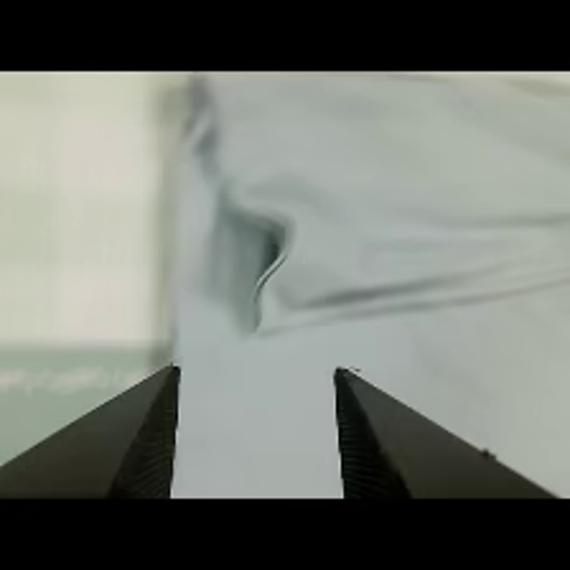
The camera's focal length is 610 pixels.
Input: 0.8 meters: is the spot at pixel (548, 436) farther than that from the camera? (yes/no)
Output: no
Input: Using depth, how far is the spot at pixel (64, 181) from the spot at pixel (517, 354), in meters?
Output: 0.322 meters
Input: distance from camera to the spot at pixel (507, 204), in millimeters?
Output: 400 millimeters
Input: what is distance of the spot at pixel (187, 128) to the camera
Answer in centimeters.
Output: 29.9 centimeters
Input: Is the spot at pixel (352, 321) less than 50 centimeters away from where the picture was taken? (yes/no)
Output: yes
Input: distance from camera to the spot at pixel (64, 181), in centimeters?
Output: 27.7 centimeters
